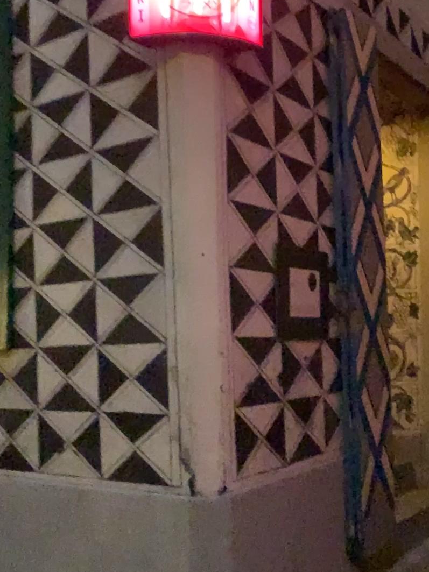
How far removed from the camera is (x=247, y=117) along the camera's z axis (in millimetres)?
3475

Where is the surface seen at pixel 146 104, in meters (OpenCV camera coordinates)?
(-0.27, -0.73, 3.44)

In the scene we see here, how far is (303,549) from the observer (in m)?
3.63

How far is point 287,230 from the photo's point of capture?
12.0ft

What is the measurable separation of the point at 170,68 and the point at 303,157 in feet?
2.73

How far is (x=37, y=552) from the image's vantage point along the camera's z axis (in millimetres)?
3734

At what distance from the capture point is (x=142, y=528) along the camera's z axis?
3293mm

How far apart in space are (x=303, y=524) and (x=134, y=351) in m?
1.06

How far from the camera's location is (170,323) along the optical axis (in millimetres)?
3228

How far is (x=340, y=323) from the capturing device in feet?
13.3

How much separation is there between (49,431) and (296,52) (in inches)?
78.5

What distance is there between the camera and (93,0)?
11.8 ft

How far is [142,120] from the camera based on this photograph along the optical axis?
11.3 feet

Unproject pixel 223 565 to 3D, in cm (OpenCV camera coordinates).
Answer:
(3, 100, 312)

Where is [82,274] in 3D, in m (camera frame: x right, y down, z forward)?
(-0.55, -0.05, 3.62)

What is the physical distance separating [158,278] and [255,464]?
0.83 m
